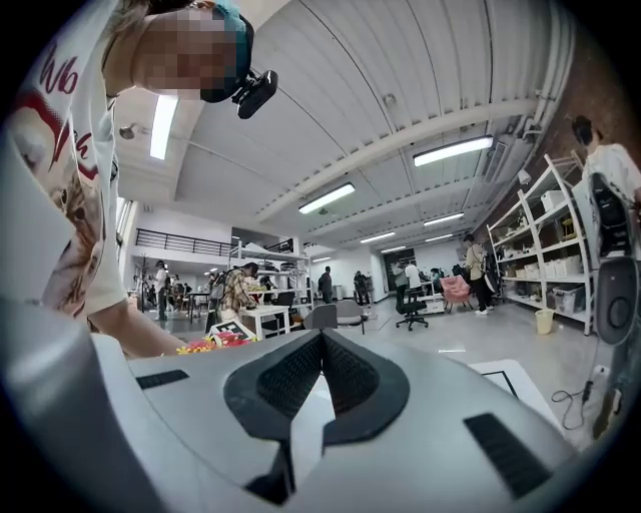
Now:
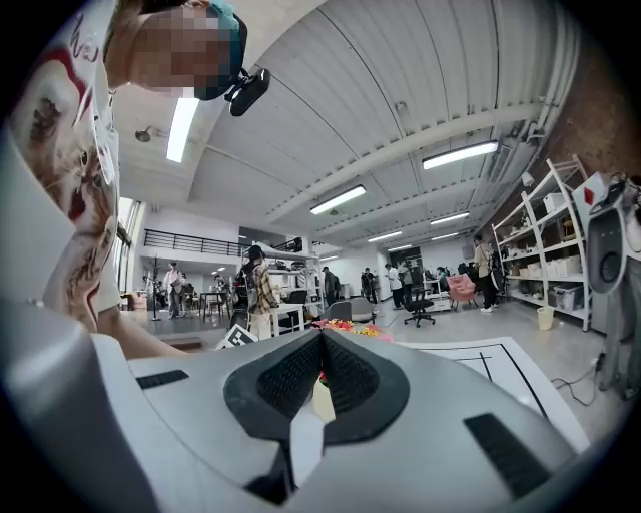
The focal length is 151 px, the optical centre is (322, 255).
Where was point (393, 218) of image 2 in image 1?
[385, 219]
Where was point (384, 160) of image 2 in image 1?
[373, 157]
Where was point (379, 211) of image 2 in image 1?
[371, 211]
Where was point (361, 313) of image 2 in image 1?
[348, 316]
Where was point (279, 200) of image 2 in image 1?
[268, 199]
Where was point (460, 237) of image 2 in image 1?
[454, 239]
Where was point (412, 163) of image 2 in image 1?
[403, 160]
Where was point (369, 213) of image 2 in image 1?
[360, 214]
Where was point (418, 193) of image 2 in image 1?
[410, 193]
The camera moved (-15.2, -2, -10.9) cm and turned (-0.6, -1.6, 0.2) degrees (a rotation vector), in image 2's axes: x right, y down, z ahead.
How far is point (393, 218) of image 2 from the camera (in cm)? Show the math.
Same point in image 1: (385, 219)
Lens distortion: small
Without the rotation = (385, 219) rotated by (0.6, 1.6, -0.2) degrees = (390, 217)
Disparity in x = 390 - 393 = -3 px, too small to triangulate
Estimated depth ≈ 469.7 cm
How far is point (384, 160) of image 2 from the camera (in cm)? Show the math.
Same point in image 1: (373, 157)
Lens distortion: too large to triangulate
Estimated depth ≈ 201.8 cm
